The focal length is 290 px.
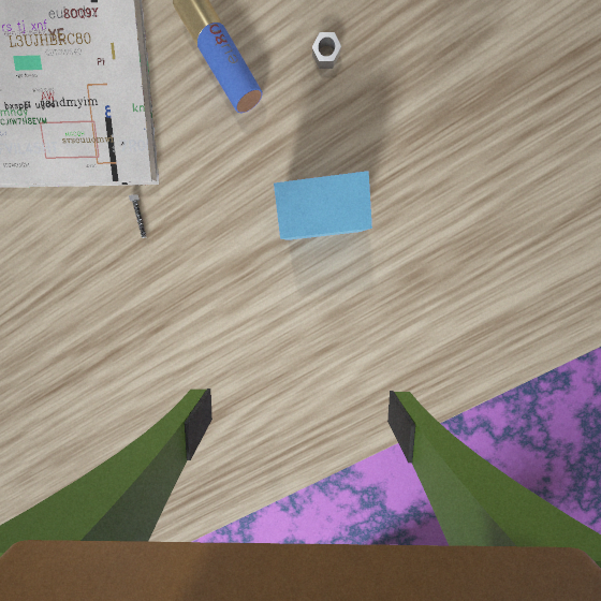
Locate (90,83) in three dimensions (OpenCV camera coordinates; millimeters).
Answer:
(-140, -145, 194)

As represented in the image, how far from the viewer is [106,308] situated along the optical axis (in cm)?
23.5

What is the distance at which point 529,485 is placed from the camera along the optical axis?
1.073m

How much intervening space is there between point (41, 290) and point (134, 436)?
0.472 ft

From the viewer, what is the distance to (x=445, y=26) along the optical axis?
0.187m

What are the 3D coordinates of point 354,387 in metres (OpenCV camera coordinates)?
(0.044, 0.071, 0.237)

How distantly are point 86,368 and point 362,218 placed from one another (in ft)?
0.829

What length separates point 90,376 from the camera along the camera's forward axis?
0.810ft

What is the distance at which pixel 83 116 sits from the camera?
7.80 inches

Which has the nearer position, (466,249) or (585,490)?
(466,249)

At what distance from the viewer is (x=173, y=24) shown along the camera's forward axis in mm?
195

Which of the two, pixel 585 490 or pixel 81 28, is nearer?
pixel 81 28

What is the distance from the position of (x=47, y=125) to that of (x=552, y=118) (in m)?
0.342

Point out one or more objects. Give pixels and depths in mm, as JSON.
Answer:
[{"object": "bolt", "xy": [137, 214], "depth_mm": 215}, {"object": "book", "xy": [75, 94], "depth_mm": 196}, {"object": "block", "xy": [323, 205], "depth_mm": 166}, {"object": "battery", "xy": [220, 53], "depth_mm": 178}, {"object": "nut", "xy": [330, 42], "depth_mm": 189}]

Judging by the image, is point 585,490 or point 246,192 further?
point 585,490

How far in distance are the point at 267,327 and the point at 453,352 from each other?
14.7 centimetres

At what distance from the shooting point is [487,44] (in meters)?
0.188

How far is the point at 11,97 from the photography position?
198 mm
